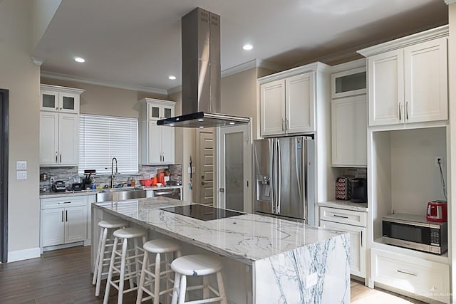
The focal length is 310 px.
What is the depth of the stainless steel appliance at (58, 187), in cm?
506.2
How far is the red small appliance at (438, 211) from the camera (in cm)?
306.1
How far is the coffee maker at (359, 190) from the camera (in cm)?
371.3
